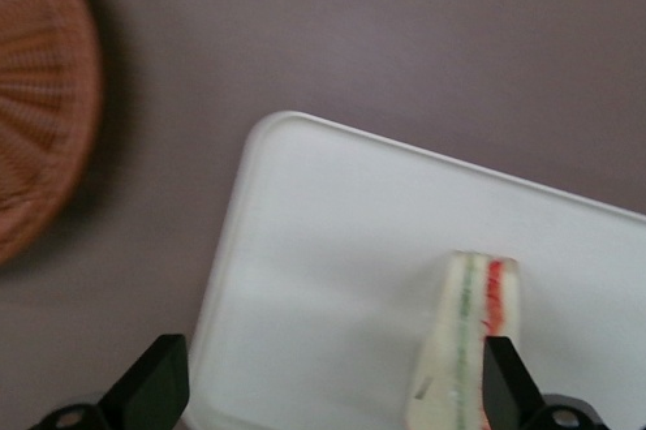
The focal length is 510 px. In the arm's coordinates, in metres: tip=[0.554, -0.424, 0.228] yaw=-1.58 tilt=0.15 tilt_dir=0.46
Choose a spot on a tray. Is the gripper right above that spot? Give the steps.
Tray: at (349, 240)
Where the gripper would land: (379, 240)
Error right in the image ≈ -0.023 m
Error up in the image ≈ 0.000 m
Image right, in the arm's axes = (cos(yaw), sin(yaw)) = (cos(-1.58), sin(-1.58)) = (-0.009, -1.000)
Image up, in the arm's axes = (-sin(yaw), cos(yaw)) = (1.000, -0.009)
Move = error right * image right + error up * image up = -0.023 * (-0.009, -1.000) + 0.000 * (1.000, -0.009) = (0.000, 0.023) m
Goal = tip + move = (0.554, -0.424) + (0.000, 0.023) = (0.554, -0.401) m
Distance to move = sqrt(0.000^2 + 0.023^2) = 0.023 m
Lined up (within 0.02 m)? 0.023 >= 0.02, so no
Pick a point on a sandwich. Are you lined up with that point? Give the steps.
Sandwich: at (459, 357)
Where the gripper would land: (379, 240)
Error right in the image ≈ 0.054 m
Error up in the image ≈ -0.069 m
Image right, in the arm's axes = (cos(yaw), sin(yaw)) = (cos(-1.58), sin(-1.58)) = (-0.009, -1.000)
Image up, in the arm's axes = (-sin(yaw), cos(yaw)) = (1.000, -0.009)
Move = error right * image right + error up * image up = 0.054 * (-0.009, -1.000) + (-0.069) * (1.000, -0.009) = (-0.069, -0.053) m
Goal = tip + move = (0.554, -0.424) + (-0.069, -0.053) = (0.485, -0.477) m
Distance to move = sqrt((-0.069)^2 + (-0.053)^2) = 0.087 m
Lined up (within 0.02 m)? 0.087 >= 0.02, so no
